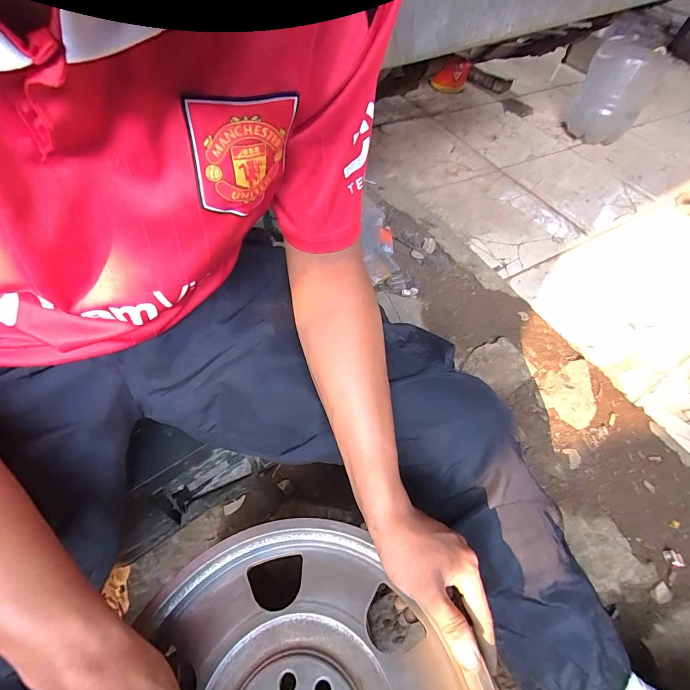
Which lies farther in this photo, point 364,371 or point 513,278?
point 513,278

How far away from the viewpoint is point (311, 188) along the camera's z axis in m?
0.29

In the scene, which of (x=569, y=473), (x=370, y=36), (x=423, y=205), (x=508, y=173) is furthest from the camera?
(x=508, y=173)

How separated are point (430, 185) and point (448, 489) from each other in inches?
40.28

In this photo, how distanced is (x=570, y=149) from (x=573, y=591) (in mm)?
1479

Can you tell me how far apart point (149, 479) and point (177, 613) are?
5.37 inches

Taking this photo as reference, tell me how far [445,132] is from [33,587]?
1.53 m

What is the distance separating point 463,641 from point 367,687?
0.299 feet

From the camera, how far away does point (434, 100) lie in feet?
4.87

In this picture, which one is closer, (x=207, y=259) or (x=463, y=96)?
(x=207, y=259)

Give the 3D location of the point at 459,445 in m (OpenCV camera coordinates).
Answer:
(0.120, 0.105, 0.387)

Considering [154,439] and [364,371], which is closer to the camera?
[364,371]

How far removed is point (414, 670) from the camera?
30.8cm

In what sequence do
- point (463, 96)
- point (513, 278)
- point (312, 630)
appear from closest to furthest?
point (312, 630)
point (513, 278)
point (463, 96)

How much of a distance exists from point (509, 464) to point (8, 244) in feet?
1.46

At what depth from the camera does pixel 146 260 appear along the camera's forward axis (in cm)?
26.9

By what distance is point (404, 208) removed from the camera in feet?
3.64

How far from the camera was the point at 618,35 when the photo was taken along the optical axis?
1.65 metres

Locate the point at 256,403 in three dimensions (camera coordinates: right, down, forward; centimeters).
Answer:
(-9.5, 6.3, 39.2)

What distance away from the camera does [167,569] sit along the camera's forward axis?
563mm

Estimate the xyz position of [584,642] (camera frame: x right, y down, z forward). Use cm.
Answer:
(27.6, 34.4, 42.4)

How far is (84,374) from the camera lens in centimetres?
33.9

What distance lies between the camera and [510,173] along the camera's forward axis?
1.24 metres
